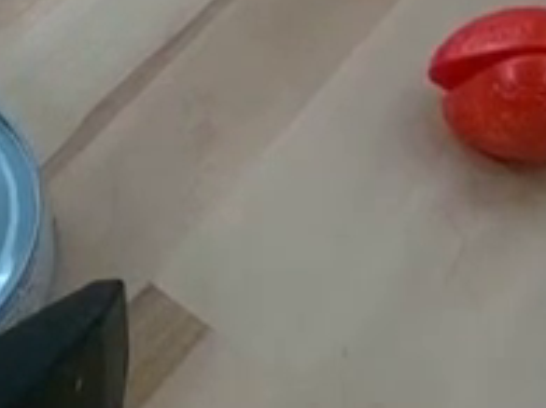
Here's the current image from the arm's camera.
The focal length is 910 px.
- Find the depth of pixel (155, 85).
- 28.7 cm
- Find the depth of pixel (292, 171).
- 27.6 cm
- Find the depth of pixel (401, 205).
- 27.3 cm
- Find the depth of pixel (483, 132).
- 26.2 cm
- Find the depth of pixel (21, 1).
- 29.9 cm
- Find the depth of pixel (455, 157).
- 28.1 cm
